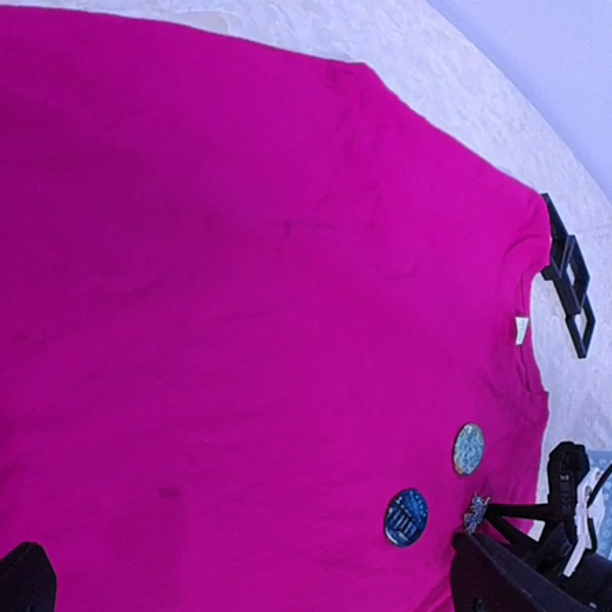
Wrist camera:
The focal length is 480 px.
Suppose the gripper grabbed at its current spot and missed the oval badge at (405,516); from the camera's view, was the miss to the right or left of the oval badge?
Answer: Left
For the oval badge to come early in a sideways sweep across the picture, which side should the sweep start on, left or right?
Answer: Right
